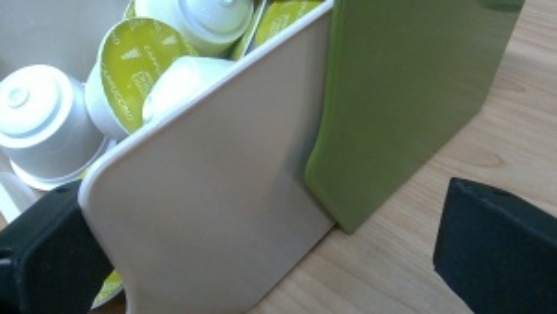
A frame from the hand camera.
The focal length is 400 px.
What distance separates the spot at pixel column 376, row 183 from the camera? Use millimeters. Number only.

179

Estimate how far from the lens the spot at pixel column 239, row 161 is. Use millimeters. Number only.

95

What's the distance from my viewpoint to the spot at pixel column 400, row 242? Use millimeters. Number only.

187

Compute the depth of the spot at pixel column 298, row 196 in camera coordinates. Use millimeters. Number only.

143

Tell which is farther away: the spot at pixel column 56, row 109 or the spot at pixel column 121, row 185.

spot at pixel column 56, row 109

